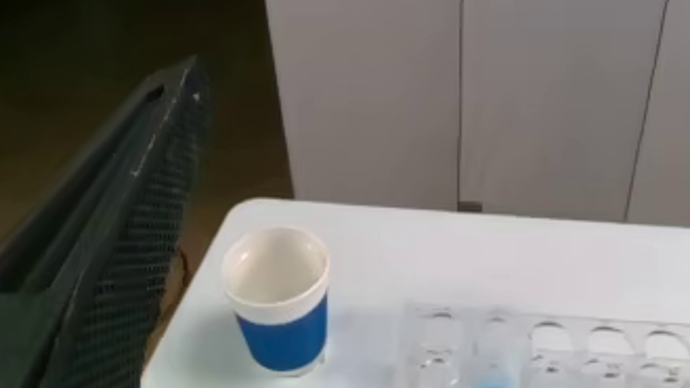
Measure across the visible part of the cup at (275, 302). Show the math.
Actual size ≈ 10.8 cm
Edges: (275, 227), (275, 374)
Size in the image = 374 - 227 = 147 px
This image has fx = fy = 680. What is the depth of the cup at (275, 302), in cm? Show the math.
Distance = focal length · actual size / size in the image = 680 · 10.8 / 147 = 50.0 cm
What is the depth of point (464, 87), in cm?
147.3
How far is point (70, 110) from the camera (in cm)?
233.3
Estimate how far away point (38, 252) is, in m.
0.079
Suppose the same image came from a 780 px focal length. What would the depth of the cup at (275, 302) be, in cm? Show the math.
Distance = focal length · actual size / size in the image = 780 · 10.8 / 147 = 57.3 cm
